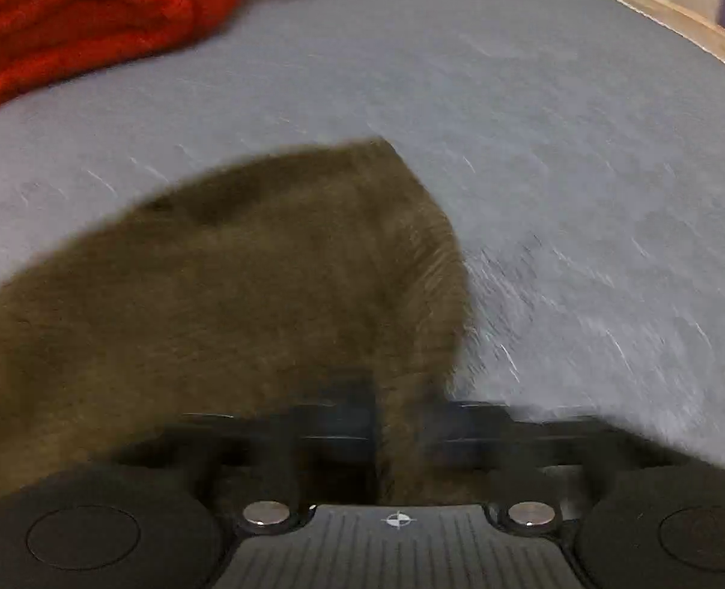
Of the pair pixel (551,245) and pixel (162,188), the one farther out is pixel (162,188).
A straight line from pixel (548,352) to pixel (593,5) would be 85.4 cm long.
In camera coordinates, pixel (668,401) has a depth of 14.1 cm.
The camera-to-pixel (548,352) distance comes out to 16.5 cm.
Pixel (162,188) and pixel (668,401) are 31.8 cm apart.
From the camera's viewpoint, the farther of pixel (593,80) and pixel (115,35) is pixel (115,35).
